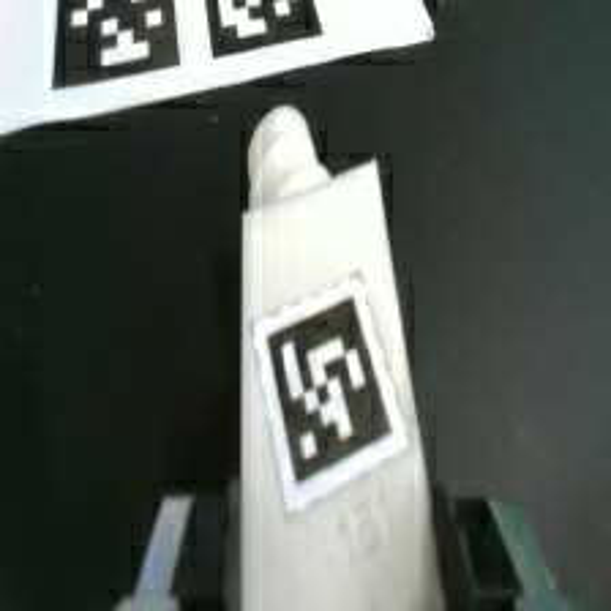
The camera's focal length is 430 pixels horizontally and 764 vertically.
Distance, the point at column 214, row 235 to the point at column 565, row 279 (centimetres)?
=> roughly 12 centimeters
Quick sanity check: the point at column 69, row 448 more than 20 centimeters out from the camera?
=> no
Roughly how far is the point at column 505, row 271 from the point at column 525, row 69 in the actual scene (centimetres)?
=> roughly 7 centimeters
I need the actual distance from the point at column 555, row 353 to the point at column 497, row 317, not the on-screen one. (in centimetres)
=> roughly 2 centimeters
